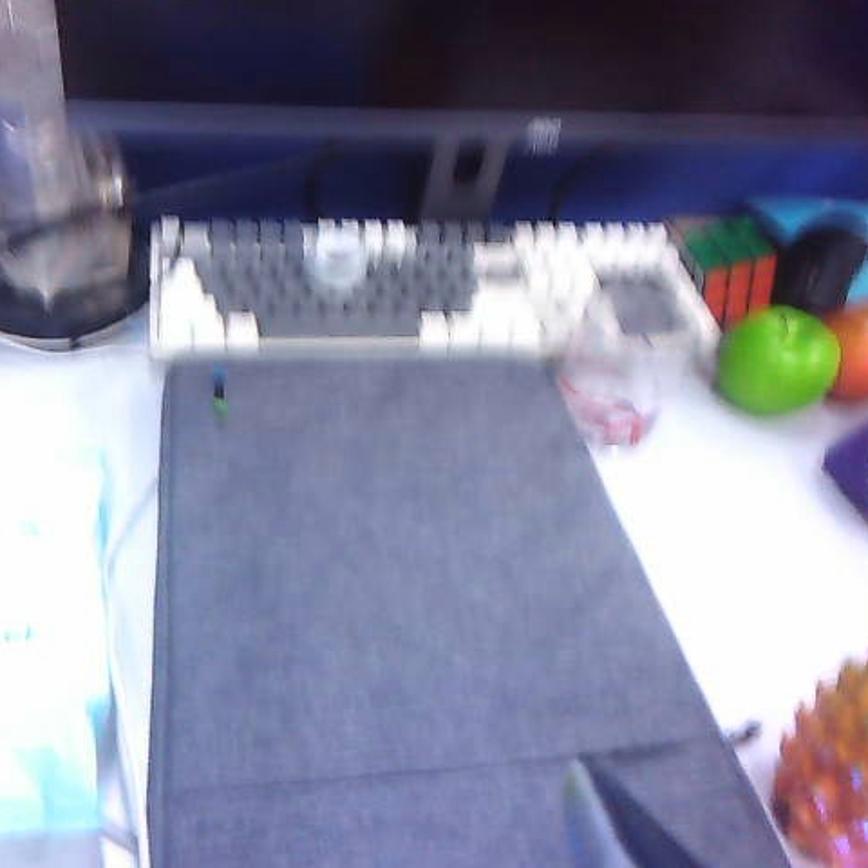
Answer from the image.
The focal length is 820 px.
Right now, the pineapple at (843, 758) is 35.5 cm from the gripper tips.
In the pointing direction, the distance still to close between the jaws and the bag at (405, 597) is 28.2 cm.
The arm's lateral step to align the jaws with the bag at (405, 597) is 4.8 cm to the right.
